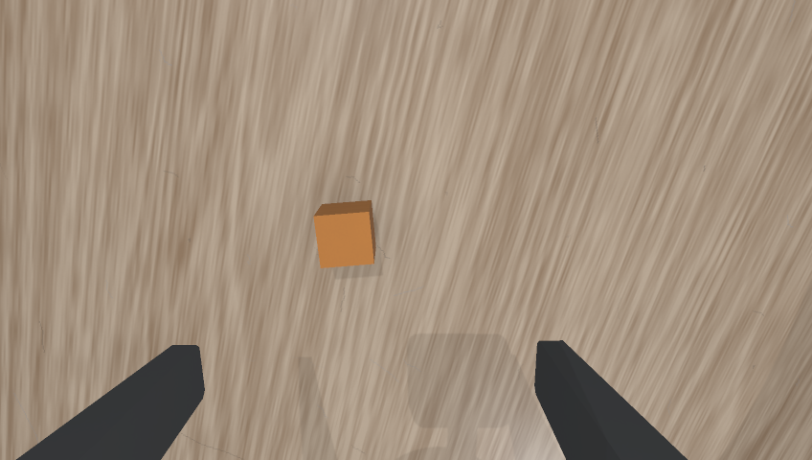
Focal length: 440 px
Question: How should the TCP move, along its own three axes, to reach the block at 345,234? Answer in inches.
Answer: 0.6 in to the left, then 0.8 in up, then 2.8 in forward

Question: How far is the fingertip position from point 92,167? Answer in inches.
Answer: 6.5 in

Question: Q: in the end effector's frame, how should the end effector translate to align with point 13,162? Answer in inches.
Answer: 6.5 in to the left, then 1.9 in up

